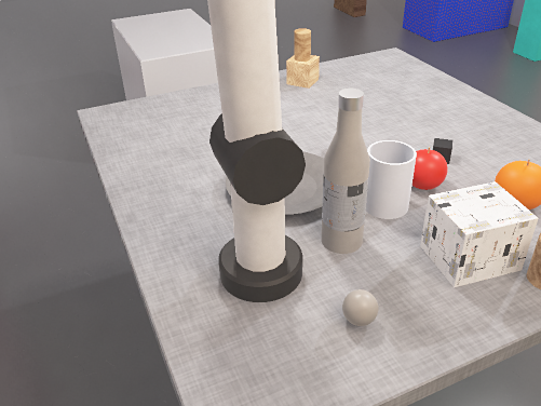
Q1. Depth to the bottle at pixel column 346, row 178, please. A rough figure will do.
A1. From where the picture was taken, the bottle at pixel column 346, row 178 is about 69 centimeters away.

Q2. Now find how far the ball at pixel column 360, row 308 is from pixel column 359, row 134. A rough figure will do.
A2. The vector from pixel column 359, row 134 to the ball at pixel column 360, row 308 has a length of 21 centimeters.

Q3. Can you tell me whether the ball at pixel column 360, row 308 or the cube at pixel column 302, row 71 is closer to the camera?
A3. Of the ball at pixel column 360, row 308 and the cube at pixel column 302, row 71, the camera is closer to the ball.

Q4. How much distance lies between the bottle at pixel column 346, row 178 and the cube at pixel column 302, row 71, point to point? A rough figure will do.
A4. The segment joining the bottle at pixel column 346, row 178 and the cube at pixel column 302, row 71 has a length of 58 centimeters.

